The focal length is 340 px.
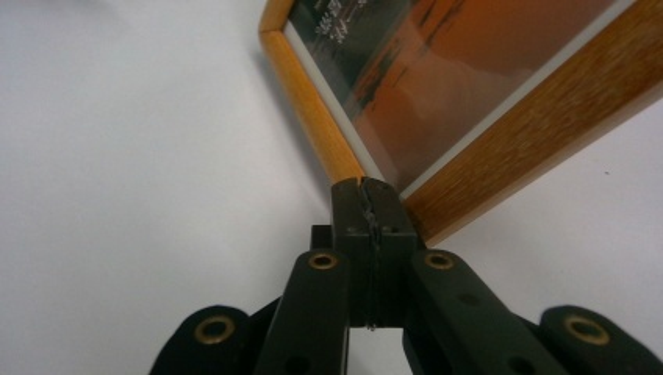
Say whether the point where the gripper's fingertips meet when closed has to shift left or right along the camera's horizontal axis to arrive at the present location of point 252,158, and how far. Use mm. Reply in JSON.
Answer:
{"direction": "left", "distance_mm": 40}

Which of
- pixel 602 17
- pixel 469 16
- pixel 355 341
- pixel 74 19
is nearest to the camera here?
pixel 602 17

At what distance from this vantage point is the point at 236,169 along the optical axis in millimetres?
134

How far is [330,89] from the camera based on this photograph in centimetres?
13.0

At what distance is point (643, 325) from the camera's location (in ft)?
0.388

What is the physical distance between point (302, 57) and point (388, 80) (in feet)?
0.158

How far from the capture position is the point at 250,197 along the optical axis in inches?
5.05

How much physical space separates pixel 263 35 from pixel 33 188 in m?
0.107

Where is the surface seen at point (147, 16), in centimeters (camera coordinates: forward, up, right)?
(16.8, 8.5, -9.1)

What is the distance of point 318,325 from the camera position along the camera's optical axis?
5.3 centimetres

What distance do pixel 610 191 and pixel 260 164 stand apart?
149 millimetres

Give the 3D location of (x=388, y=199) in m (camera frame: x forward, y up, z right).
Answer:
(0.084, -0.003, 0.014)

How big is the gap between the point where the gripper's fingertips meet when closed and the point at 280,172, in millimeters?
38

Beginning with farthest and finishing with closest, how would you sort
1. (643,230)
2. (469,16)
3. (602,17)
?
(643,230) > (469,16) > (602,17)

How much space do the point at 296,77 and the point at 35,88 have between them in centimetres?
11.0

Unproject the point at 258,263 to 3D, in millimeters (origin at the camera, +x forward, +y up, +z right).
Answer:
(117, -26, -25)

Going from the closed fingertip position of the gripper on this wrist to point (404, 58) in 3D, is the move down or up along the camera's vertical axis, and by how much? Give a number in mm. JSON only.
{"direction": "up", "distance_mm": 45}

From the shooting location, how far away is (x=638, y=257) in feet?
0.429

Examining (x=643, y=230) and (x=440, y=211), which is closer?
(x=440, y=211)

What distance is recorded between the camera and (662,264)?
0.130 metres

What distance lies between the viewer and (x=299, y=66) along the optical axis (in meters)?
0.139

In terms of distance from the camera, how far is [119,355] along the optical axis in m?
0.100

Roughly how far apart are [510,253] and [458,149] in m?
0.062

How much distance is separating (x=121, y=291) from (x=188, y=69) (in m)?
0.099

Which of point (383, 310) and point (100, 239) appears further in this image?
point (100, 239)

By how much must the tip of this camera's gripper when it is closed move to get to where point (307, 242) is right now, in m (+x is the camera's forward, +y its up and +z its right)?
(0.009, -0.013, -0.017)

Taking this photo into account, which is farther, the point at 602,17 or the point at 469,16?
the point at 469,16
